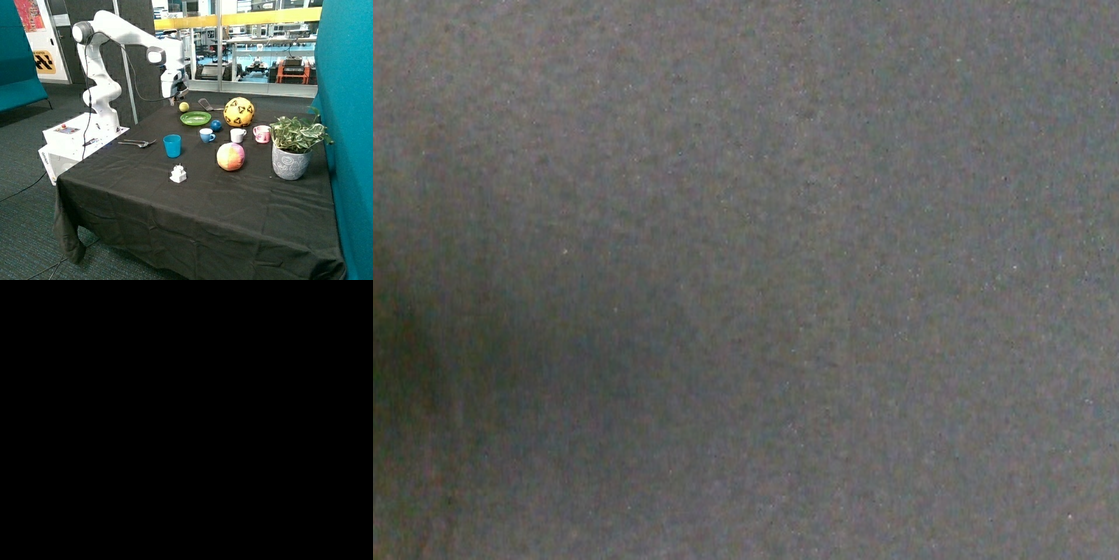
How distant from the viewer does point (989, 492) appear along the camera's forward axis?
0.735 ft

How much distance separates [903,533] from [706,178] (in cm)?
9.3

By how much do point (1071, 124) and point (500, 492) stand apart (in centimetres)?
15.6

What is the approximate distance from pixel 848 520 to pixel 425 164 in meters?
0.127

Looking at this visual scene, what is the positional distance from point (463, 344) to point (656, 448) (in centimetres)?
5.0

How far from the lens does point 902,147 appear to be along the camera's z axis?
0.225 metres

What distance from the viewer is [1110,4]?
224 mm

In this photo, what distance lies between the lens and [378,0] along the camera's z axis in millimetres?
226

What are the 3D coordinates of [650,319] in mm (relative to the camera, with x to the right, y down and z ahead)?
(-22, 9, 225)

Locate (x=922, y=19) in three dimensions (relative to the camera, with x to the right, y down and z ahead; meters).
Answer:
(0.041, -0.060, 0.224)

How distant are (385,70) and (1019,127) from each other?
14.6 centimetres

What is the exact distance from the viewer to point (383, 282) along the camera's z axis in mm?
227

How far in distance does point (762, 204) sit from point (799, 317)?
27 mm

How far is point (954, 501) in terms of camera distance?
224mm

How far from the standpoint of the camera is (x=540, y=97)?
0.740 feet

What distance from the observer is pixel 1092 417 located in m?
0.224

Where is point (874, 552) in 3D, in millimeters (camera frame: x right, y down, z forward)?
(29, 62, 225)

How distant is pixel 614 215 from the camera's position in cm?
22.6
